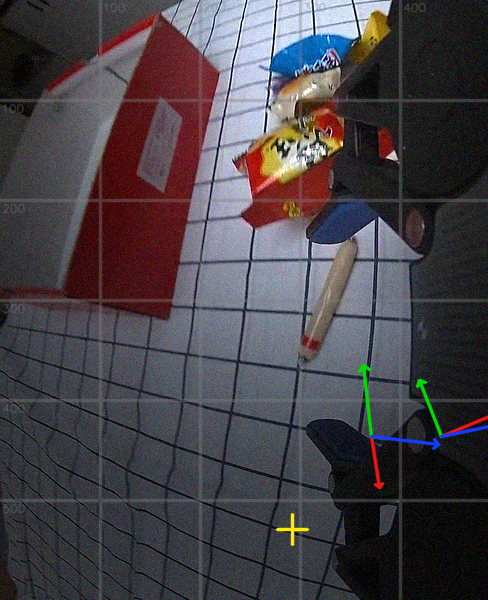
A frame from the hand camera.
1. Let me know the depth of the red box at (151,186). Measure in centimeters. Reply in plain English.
That's 26.3cm.
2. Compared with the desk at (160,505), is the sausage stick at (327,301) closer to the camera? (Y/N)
Y
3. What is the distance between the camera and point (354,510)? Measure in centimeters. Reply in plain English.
The camera is 8.2cm from point (354,510).
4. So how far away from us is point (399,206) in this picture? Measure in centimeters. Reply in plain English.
Its depth is about 6.8cm.
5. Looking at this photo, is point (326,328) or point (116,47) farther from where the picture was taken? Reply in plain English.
I think point (116,47).
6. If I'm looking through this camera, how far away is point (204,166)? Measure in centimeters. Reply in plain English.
Point (204,166) sits about 31.7cm away.
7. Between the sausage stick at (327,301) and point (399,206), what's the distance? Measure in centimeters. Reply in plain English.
About 16.0cm.
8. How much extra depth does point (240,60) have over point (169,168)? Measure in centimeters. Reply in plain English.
Point (240,60) is farther by 4.6cm.
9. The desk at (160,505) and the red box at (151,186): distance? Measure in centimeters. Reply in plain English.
About 27.0cm.
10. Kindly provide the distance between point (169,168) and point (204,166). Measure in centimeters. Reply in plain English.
Around 4.4cm.
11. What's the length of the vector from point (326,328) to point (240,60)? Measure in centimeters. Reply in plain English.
31.1cm
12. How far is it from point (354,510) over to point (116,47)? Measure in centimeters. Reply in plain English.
I'd say 42.5cm.
